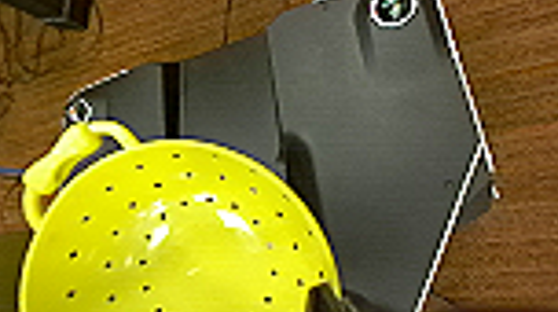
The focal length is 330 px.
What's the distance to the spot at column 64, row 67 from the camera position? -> 38.4 inches.
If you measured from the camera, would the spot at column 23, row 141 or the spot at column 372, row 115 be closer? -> The spot at column 372, row 115.
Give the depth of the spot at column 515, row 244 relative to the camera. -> 23.1 inches.
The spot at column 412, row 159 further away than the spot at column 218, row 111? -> Nope.
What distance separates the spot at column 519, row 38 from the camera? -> 22.9 inches.
